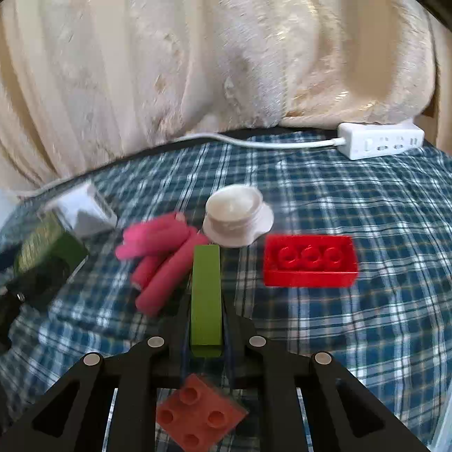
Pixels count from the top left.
- quick check: the orange studded brick at pixel <199, 416> or the red brick at pixel <310, 259> closer to cam?
- The orange studded brick.
- I'd like to know the width of the green flat block.
- 0.015 m.
- Nearer to camera: the green flat block, or the white jar?
- The green flat block.
